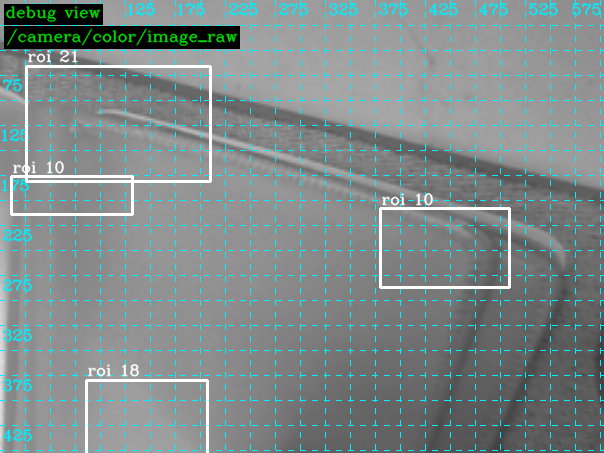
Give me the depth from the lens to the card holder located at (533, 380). 7.6 cm.
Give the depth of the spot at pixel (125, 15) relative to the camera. 9.0 cm.
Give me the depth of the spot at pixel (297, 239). 8.3 cm.
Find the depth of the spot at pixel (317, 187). 8.1 cm.
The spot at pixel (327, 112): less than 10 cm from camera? Yes.
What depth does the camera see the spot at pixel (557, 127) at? 7.1 cm.
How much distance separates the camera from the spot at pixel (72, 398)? 10.0 cm.
